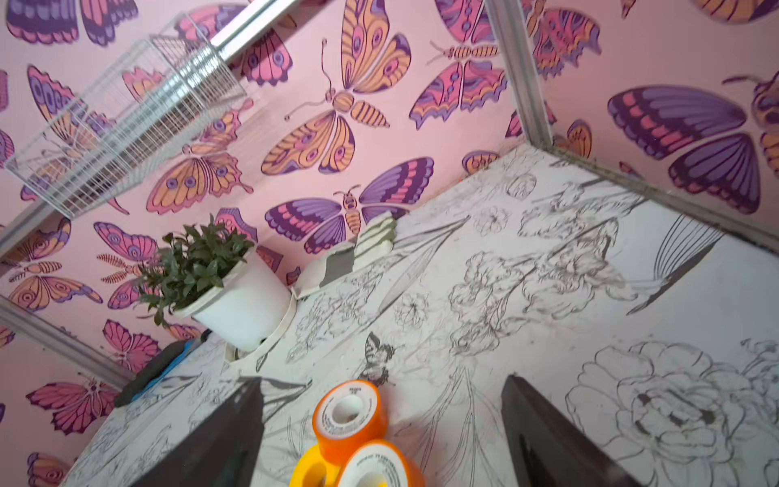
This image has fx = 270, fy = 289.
Seen from the wrist camera, should the robot steer its gripper left or right to retreat from the sealing tape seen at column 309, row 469?
right
If you stood behind the camera looking the way it points, which hand would be on the side of the plant pot seen at column 242, row 310: right or left?
left
